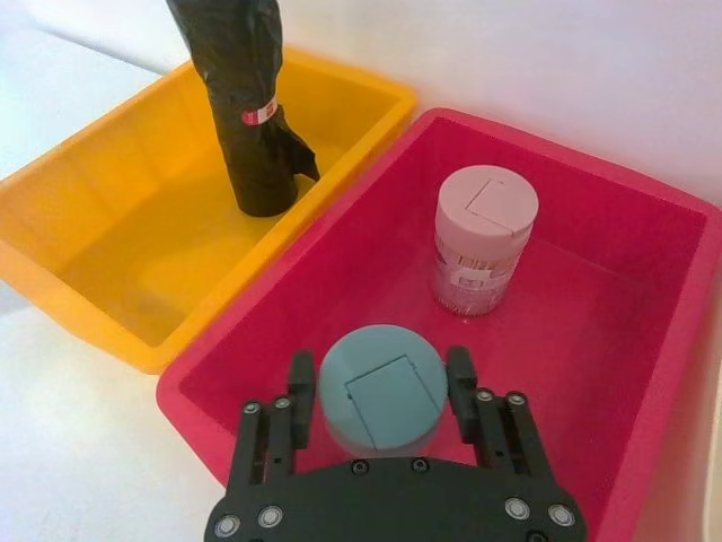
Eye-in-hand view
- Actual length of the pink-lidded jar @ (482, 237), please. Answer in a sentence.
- It measures roughly 0.089 m.
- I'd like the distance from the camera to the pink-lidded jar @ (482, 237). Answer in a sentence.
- The pink-lidded jar @ (482, 237) sits about 0.214 m away.
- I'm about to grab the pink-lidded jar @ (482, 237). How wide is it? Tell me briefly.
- Somewhere near 0.048 m.
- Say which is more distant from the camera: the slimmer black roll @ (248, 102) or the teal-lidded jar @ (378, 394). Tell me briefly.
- The slimmer black roll, by depth.
